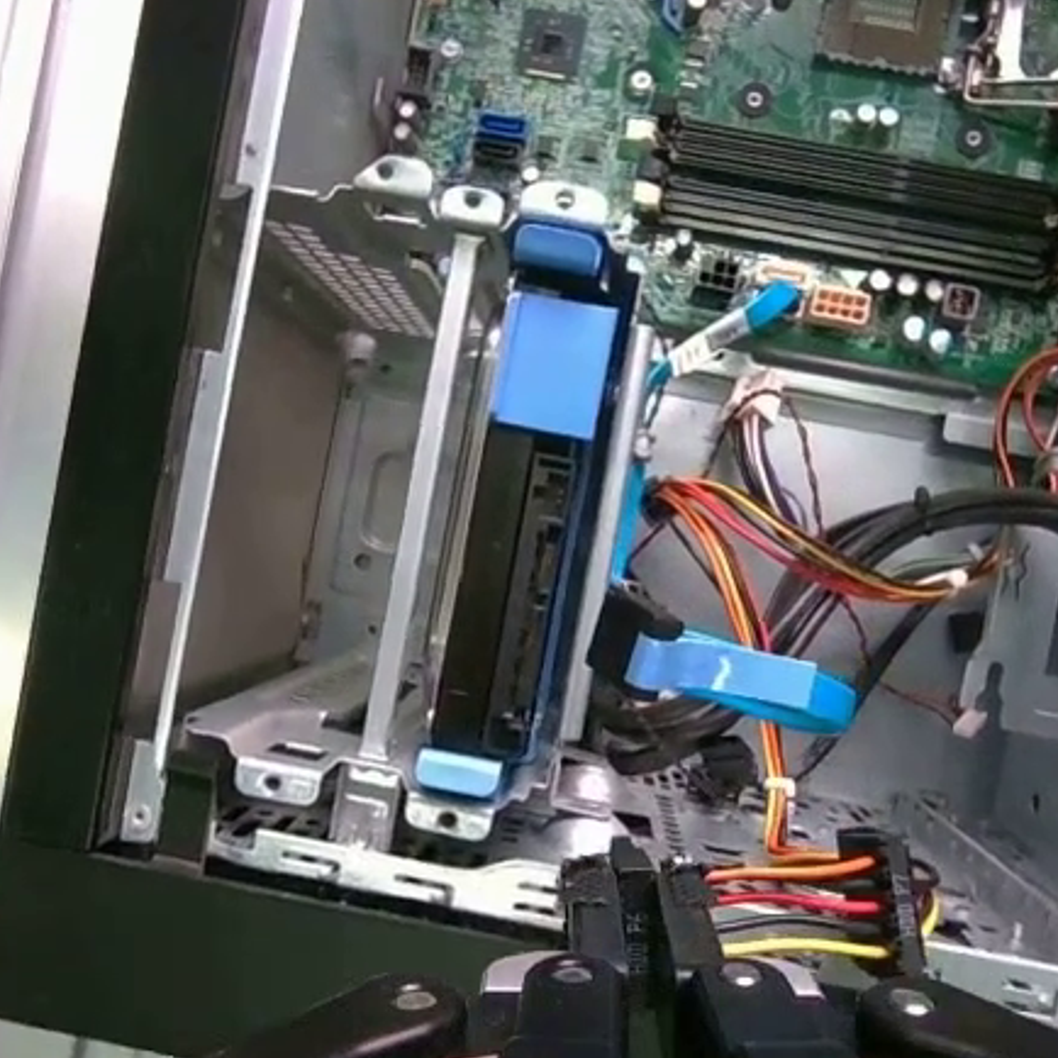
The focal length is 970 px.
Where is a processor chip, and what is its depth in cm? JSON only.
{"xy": [891, 6], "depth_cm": 32.1}
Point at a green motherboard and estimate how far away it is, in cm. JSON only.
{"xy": [820, 54], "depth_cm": 32.1}
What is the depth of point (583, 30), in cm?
32.5
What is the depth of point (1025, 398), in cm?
30.6
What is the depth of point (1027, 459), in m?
0.328
